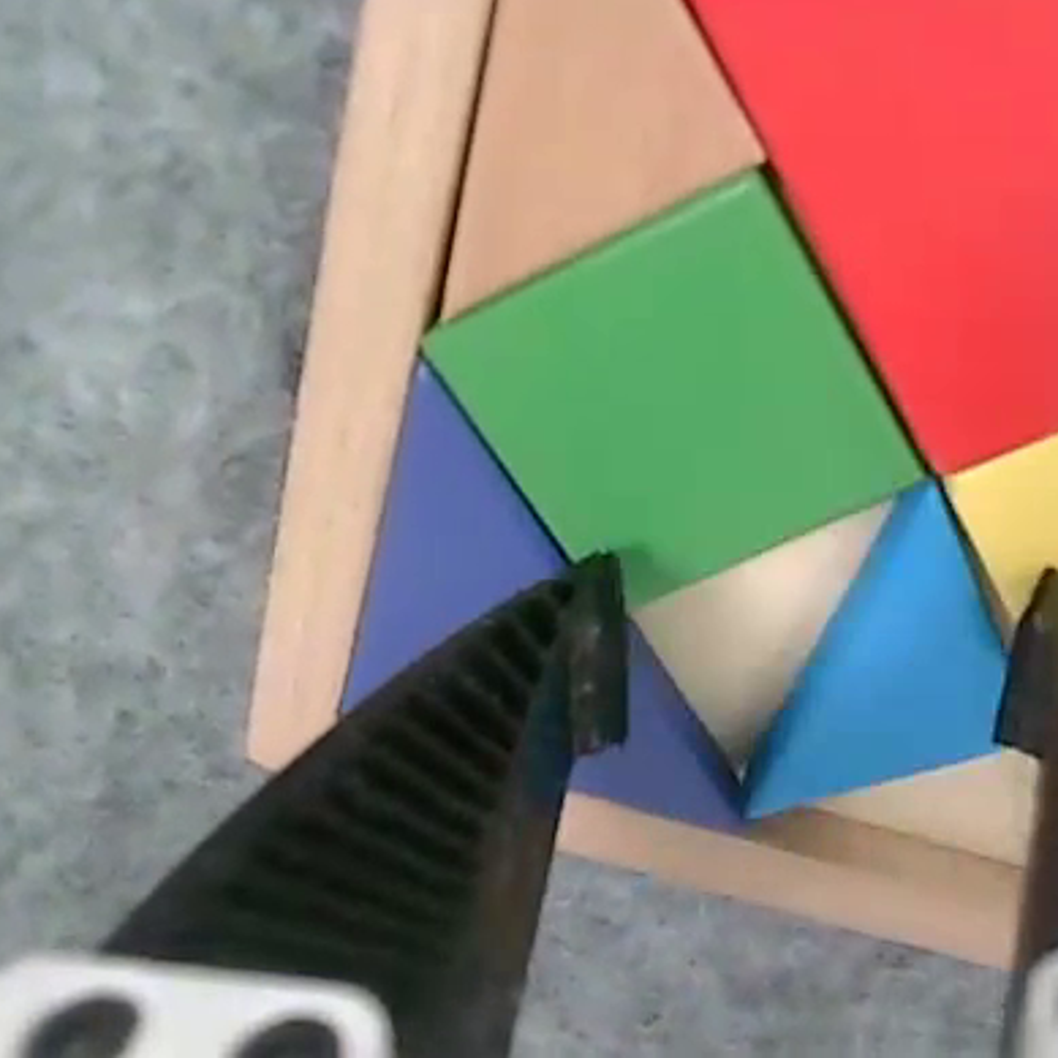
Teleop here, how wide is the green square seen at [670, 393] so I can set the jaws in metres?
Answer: About 0.038m, judging by the image.
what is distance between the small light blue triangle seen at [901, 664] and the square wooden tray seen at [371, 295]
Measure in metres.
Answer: Roughly 0.070m.
